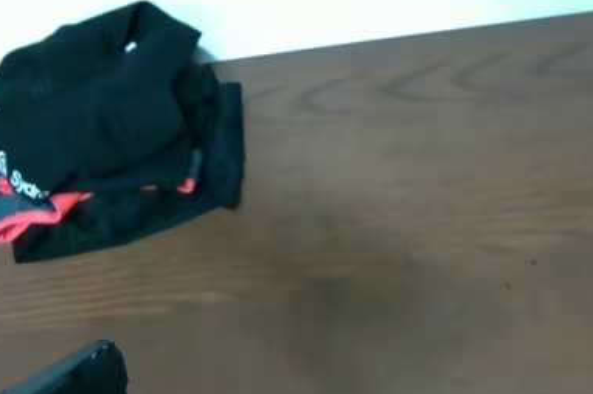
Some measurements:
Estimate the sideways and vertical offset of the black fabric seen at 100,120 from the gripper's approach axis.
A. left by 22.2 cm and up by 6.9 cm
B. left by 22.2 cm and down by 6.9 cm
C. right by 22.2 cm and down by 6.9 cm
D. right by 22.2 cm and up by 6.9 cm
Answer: B
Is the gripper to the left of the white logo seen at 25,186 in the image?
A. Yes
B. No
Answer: B
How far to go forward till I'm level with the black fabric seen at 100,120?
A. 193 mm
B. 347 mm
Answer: B
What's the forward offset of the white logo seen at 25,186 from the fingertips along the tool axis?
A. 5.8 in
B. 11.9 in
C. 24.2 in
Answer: B
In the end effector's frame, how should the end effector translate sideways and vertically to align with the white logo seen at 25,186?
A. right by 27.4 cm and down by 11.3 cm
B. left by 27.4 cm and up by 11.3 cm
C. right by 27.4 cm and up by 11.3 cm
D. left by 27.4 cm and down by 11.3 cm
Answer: D
